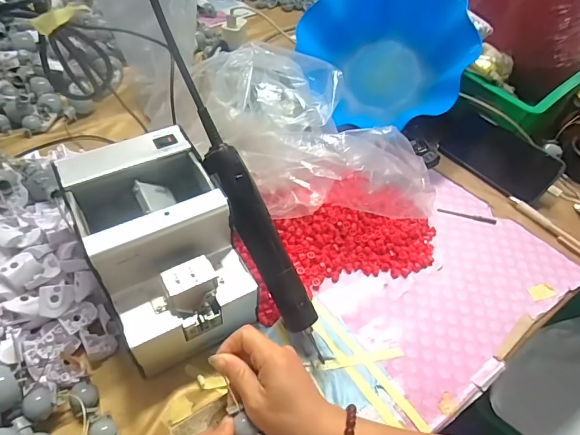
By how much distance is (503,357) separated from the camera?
0.455 metres

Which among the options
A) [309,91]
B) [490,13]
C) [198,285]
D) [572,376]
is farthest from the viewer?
[572,376]

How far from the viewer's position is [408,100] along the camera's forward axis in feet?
2.170

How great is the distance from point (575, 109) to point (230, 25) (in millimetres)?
609

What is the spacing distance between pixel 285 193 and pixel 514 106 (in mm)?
383

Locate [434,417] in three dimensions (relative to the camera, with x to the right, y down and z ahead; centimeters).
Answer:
(14.3, 19.7, 41.2)

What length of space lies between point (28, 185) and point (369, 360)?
438mm

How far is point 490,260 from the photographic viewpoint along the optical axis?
21.50 inches

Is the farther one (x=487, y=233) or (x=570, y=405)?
(x=570, y=405)

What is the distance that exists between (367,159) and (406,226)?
0.391ft

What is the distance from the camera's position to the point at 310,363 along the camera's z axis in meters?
0.432

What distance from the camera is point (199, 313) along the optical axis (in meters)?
0.385

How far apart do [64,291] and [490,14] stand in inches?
30.37

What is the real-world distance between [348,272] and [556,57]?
0.584 m

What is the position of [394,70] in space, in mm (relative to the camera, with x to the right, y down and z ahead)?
(169, -238, 675)

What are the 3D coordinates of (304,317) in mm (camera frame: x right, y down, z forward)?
(15, 102, 426)

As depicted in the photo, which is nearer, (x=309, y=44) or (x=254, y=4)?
(x=309, y=44)

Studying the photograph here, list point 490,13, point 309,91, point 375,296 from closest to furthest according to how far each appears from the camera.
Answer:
point 375,296 < point 309,91 < point 490,13

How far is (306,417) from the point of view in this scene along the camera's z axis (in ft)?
1.071

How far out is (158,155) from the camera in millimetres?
413

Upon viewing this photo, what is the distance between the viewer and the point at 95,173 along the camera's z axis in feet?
1.288

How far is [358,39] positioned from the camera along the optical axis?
68.9 centimetres

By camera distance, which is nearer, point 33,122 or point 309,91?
point 309,91
